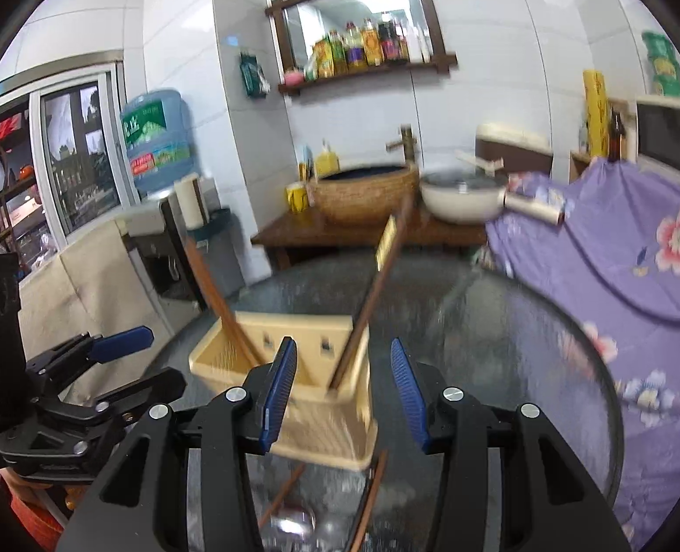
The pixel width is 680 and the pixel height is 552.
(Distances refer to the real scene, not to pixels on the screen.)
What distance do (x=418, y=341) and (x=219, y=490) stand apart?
0.38m

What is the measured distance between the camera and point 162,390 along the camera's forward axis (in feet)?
0.35

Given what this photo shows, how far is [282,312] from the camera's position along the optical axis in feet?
1.70

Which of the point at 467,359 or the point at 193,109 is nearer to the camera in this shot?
the point at 467,359

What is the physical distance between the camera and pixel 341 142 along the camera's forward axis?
110.6 cm

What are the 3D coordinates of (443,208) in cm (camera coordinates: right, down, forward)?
(29.4, -19.2, 71.2)

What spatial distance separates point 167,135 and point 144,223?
0.33 m

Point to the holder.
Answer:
(299, 385)

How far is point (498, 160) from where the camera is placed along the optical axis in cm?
72.0

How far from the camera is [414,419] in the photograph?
2.90 inches

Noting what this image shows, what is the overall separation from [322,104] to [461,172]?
0.70 meters

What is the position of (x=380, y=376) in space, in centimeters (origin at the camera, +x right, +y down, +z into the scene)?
(5.4, 13.7, 34.5)

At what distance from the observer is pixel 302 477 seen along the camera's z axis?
232 mm

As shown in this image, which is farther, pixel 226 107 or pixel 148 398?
pixel 226 107

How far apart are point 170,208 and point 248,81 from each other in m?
0.56

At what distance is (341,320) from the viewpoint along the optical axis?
0.47 metres

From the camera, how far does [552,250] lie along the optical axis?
53.2 cm

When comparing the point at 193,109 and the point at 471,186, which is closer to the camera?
the point at 471,186
